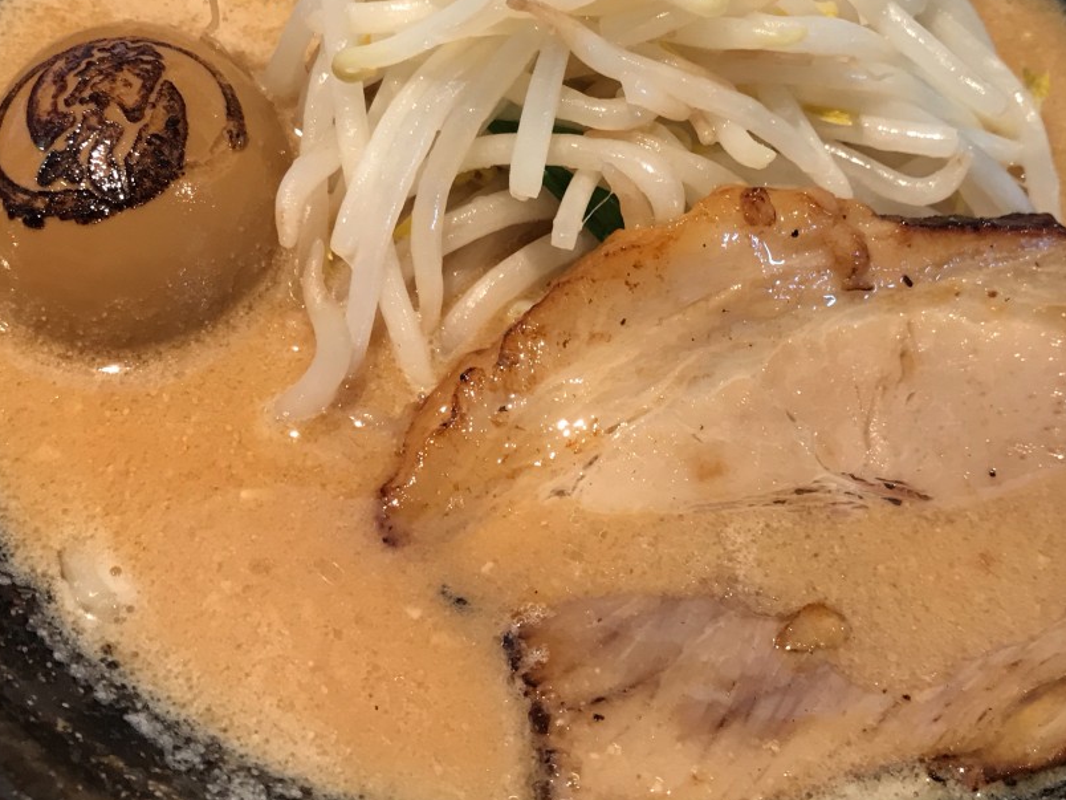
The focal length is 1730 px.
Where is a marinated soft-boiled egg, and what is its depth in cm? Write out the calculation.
Pixel: (125, 189)
Opposite edges: (11, 320), (234, 64)
Apparent size = sqrt((234 - 11)**2 + (320 - 64)**2) = 340 px
Real size ~ 4.4 cm
Depth = focal length * real size / apparent size = 1730 * 4.4 / 340 = 22.4 cm
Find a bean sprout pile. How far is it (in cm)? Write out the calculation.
Pixel: (599, 70)
Opposite edges: (273, 92), (979, 31)
Apparent size = sqrt((979 - 273)**2 + (92 - 31)**2) = 709 px
Real size ~ 10.0 cm
Depth = focal length * real size / apparent size = 1730 * 10.0 / 709 = 24.4 cm
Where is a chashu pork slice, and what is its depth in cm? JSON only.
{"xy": [784, 368], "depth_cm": 22.6}
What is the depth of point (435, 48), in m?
0.24
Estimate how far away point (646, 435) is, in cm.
22.2
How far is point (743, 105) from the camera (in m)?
0.24
